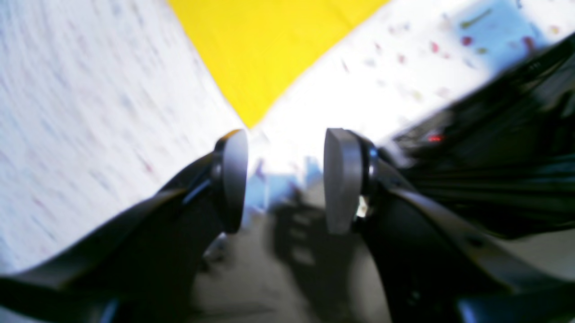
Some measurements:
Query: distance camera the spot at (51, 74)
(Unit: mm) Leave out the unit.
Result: 312
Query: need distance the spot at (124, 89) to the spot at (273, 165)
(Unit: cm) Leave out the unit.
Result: 20.5
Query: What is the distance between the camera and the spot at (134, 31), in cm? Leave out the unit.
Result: 28.6
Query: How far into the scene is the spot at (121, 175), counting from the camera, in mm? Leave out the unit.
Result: 276
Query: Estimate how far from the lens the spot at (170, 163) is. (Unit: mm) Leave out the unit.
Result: 264
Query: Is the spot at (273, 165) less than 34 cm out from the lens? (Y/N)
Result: Y.
